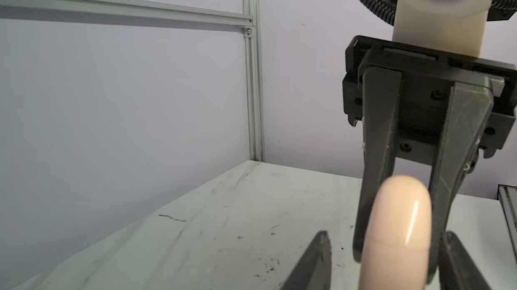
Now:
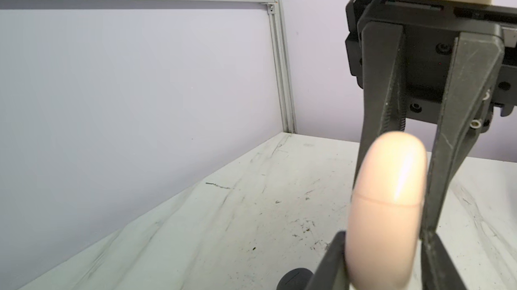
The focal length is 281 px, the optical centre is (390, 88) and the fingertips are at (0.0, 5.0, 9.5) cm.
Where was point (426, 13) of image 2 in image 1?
[423, 62]
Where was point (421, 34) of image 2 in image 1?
[418, 80]
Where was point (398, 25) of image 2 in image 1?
[398, 71]
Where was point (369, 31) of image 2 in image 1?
[370, 75]
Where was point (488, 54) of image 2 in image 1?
[480, 103]
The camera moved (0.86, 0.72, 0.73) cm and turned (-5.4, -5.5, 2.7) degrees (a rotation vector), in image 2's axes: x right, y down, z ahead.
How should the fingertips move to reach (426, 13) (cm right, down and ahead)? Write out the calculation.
Match in image 1: (423, 62)
Lens distortion: small, but non-square pixels can throw off triangulation
Depth by eye ~ 14.3 cm
Right of the camera ~ 1.9 cm
Down from the camera ~ -3.6 cm
From the fingertips = (right, down, depth) - fingertips = (1.9, -3.6, 14.3) - (0.0, 5.0, 9.5) = (1.9, -8.6, 4.8) cm
Between the fingers? no
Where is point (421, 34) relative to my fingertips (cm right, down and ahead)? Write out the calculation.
Match in image 1: (418, 80)
Lens distortion: small, but non-square pixels can throw off triangulation
Depth by eye ~ 13.9 cm
Right of the camera ~ 1.6 cm
Down from the camera ~ -2.5 cm
From the fingertips = (right, down, depth) - fingertips = (1.6, -2.5, 13.9) - (0.0, 5.0, 9.5) = (1.6, -7.5, 4.4) cm
Between the fingers? no
